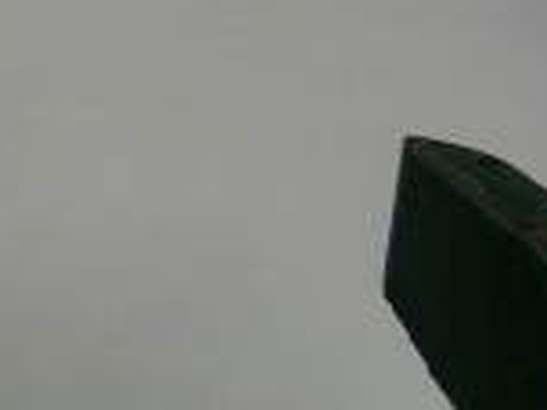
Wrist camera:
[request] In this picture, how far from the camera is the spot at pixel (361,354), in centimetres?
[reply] 22.8 cm.
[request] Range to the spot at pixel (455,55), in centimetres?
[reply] 33.7 cm.
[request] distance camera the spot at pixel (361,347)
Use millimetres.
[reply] 229 mm.
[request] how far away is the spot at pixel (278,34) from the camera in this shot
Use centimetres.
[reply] 31.1 cm.
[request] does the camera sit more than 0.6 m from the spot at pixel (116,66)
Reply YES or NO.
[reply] NO.
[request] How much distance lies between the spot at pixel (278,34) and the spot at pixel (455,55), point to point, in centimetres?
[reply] 7.5 cm.
